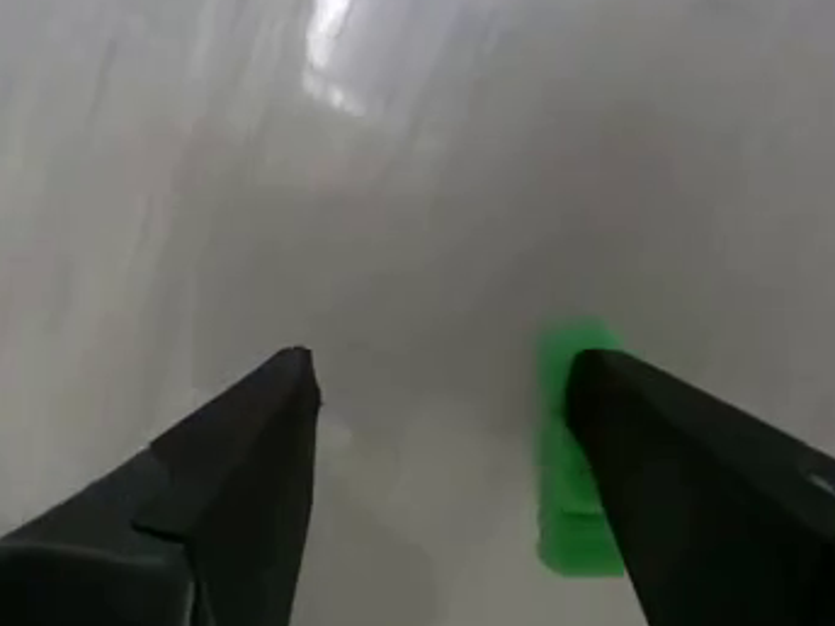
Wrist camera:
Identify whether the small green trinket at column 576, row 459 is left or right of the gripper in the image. Right
